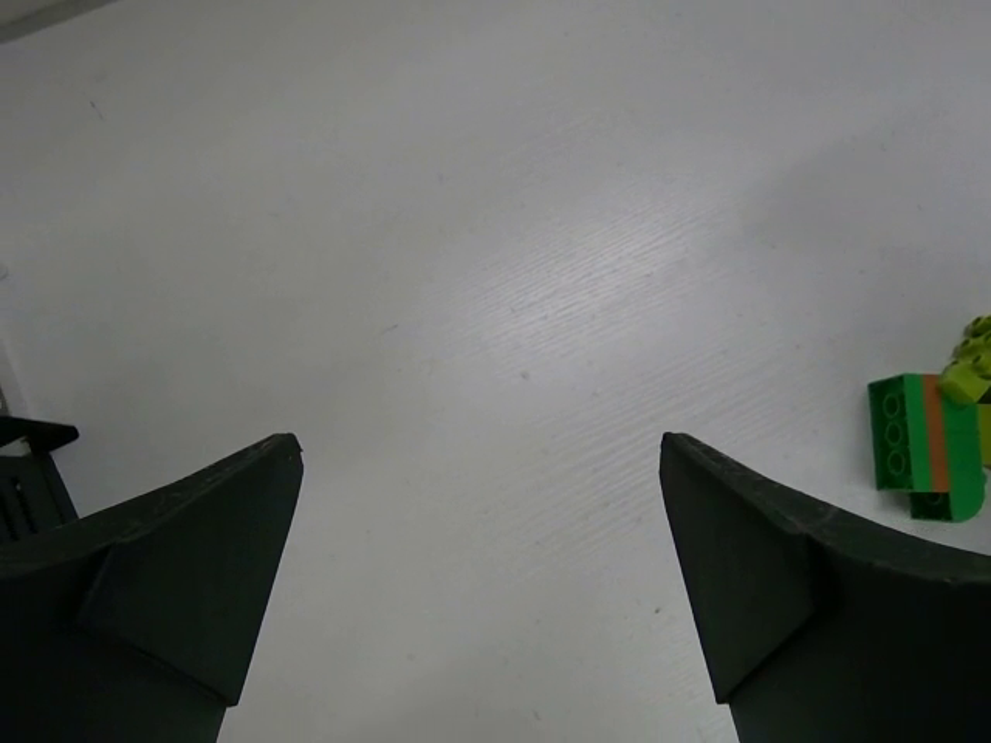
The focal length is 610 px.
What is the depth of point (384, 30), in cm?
38.6
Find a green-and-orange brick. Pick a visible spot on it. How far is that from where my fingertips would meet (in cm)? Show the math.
Where the fingertips would meet: pixel (476, 446), depth ≈ 14.9 cm
Green-and-orange brick: pixel (926, 441), depth ≈ 32.1 cm
Forward = object depth - fingertip depth = 32.1 - 14.9 = 17.2 cm
Right of the fingertips ≈ 23.4 cm
Down from the fingertips ≈ 1.7 cm
Distance = √(forward² + right² + down²) = √(17.2² + 23.4² + 1.7²) = 29.1 cm
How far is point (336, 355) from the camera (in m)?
0.347
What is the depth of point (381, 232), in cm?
36.1
